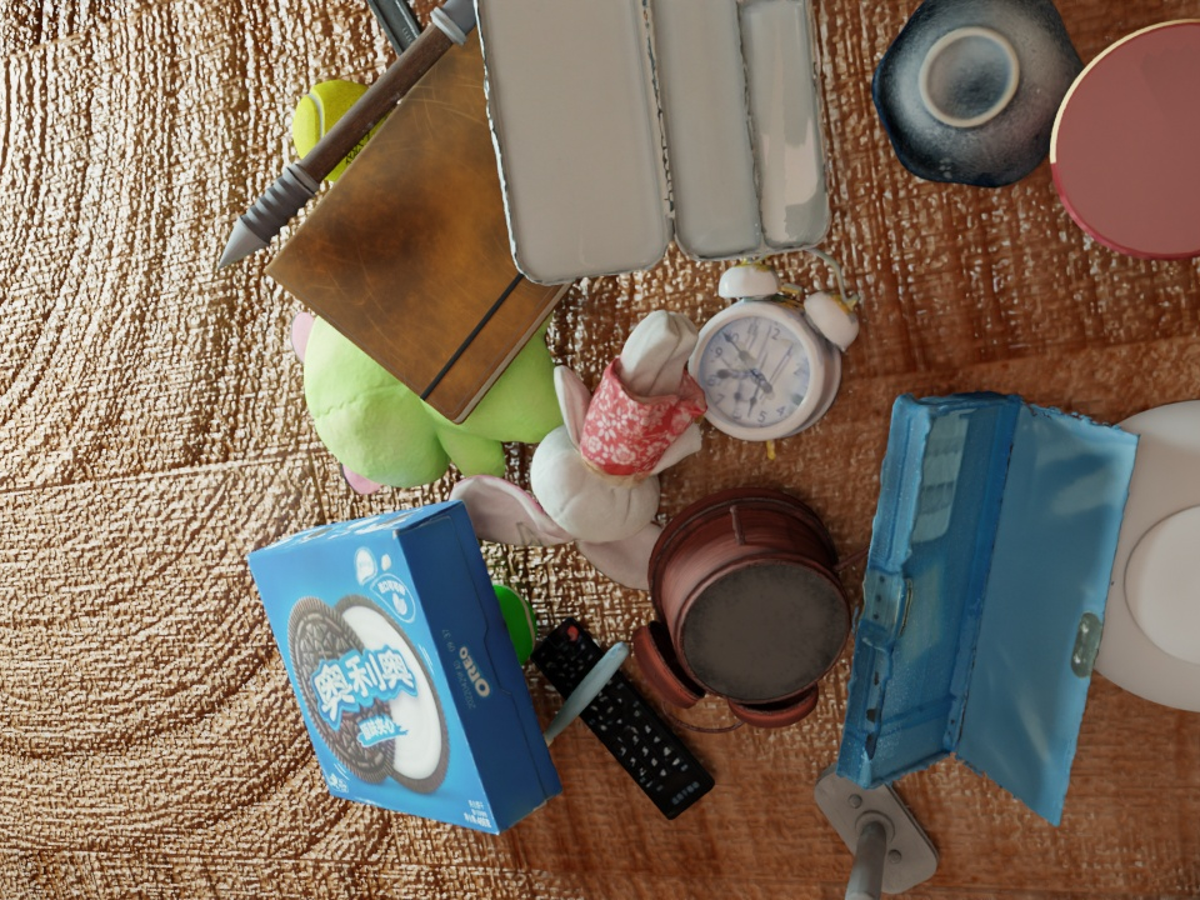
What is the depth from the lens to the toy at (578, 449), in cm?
68.6
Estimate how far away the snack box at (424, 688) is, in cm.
77.1
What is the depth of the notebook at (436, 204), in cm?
69.2
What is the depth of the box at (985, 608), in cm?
62.9
